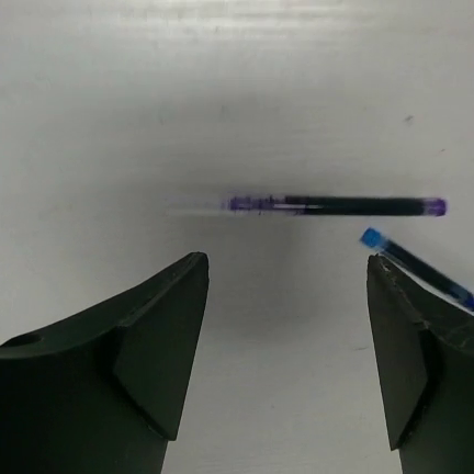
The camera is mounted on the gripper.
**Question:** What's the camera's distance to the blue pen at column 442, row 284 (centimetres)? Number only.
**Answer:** 24.3

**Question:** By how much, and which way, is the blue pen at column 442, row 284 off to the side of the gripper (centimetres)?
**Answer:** right: 8.5

